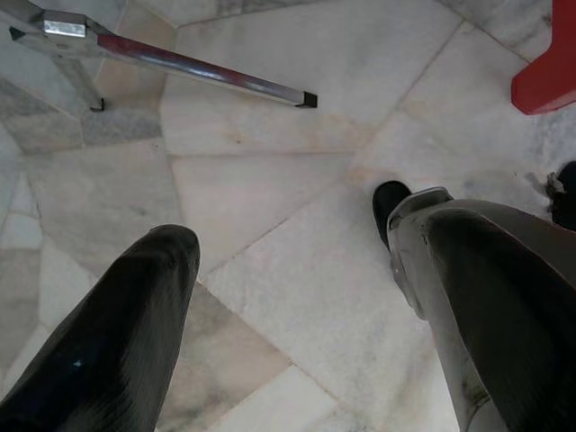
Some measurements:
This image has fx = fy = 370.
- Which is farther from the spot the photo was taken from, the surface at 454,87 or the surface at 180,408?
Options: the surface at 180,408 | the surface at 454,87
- the surface at 180,408
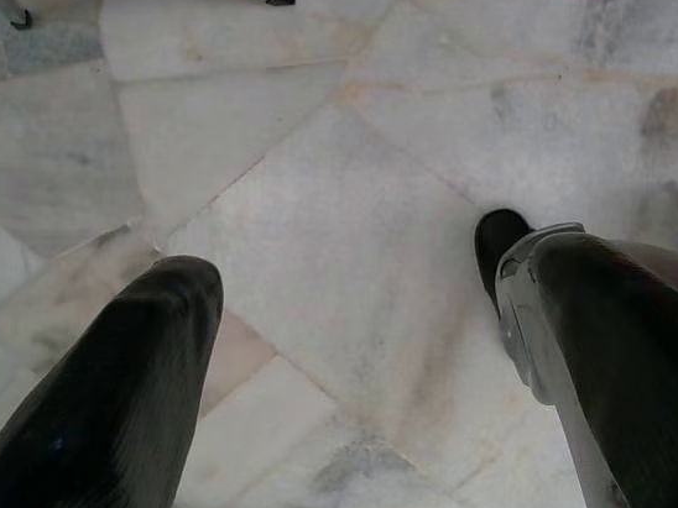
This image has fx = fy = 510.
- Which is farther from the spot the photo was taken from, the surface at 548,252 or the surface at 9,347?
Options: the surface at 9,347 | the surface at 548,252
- the surface at 9,347
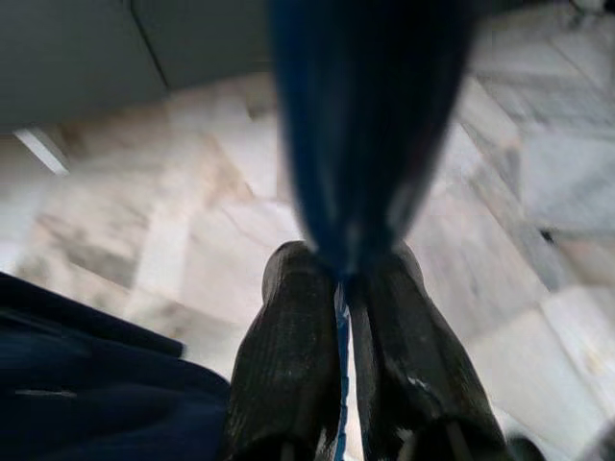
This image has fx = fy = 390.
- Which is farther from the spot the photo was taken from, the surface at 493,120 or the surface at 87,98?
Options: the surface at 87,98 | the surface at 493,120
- the surface at 493,120
